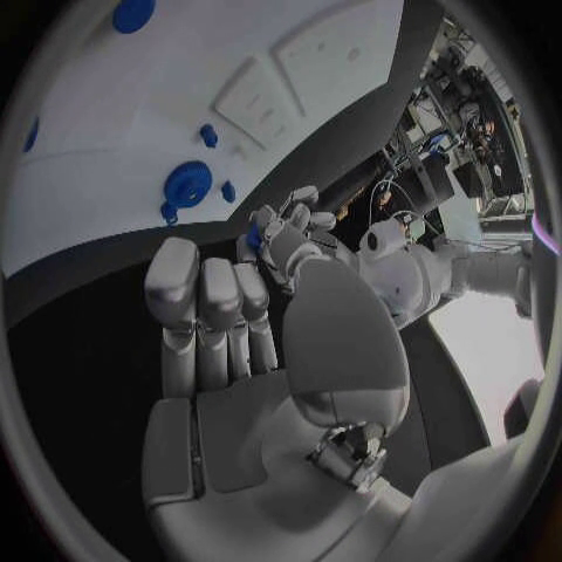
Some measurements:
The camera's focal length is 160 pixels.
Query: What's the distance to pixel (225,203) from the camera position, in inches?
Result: 10.5 inches
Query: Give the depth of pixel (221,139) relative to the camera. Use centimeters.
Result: 14.0 centimeters
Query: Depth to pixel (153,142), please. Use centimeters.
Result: 9.0 centimeters
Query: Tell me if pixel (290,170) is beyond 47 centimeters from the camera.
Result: No
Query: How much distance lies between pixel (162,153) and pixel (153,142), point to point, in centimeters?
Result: 1.6 centimeters
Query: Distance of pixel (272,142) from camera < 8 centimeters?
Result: No
